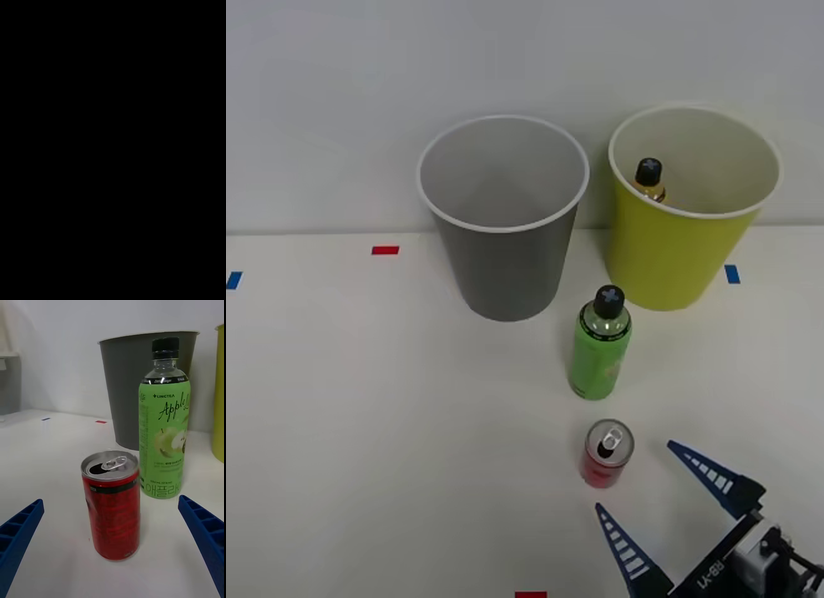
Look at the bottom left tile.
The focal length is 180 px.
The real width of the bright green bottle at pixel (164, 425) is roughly 6.0 cm.
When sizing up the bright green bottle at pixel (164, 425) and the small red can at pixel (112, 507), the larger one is the bright green bottle.
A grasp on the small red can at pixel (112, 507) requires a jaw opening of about 4.9 cm.
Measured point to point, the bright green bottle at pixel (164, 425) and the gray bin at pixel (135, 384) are 15.9 cm apart.
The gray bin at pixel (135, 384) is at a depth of 34.4 cm.
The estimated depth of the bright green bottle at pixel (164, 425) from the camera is 21.7 cm.
